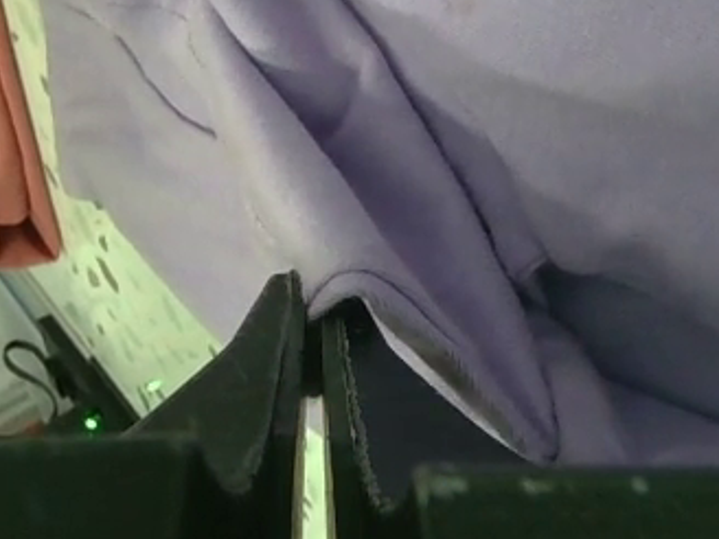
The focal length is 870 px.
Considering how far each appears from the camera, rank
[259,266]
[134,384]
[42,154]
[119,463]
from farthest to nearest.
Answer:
[134,384] > [42,154] > [259,266] > [119,463]

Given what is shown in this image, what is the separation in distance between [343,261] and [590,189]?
42mm

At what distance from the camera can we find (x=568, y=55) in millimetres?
128

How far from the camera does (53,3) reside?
0.879 feet

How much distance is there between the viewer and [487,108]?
0.486 feet

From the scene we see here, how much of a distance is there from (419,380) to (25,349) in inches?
22.03

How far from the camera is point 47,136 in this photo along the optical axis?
0.39 meters

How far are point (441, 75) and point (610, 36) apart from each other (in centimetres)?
3.8

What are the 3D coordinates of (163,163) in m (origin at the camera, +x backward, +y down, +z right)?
(-0.246, -0.031, -0.057)

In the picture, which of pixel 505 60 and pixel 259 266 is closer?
pixel 505 60

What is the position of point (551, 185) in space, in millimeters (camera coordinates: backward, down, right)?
(-146, -14, 32)

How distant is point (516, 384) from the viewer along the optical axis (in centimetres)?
13.7

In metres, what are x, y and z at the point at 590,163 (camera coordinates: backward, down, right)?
(-0.136, -0.017, 0.036)

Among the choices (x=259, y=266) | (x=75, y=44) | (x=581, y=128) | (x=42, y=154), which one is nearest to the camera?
(x=581, y=128)

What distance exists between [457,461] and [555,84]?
0.11 metres

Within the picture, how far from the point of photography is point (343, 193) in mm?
137

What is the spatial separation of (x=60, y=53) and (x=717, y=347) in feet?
0.75

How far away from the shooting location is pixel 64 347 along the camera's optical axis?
571 millimetres

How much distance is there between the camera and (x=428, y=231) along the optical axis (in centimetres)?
14.6

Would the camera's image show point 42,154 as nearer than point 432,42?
No

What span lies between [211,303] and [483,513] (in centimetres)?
22.8

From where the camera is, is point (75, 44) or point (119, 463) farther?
point (75, 44)

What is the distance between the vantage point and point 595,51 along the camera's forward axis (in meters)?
0.12
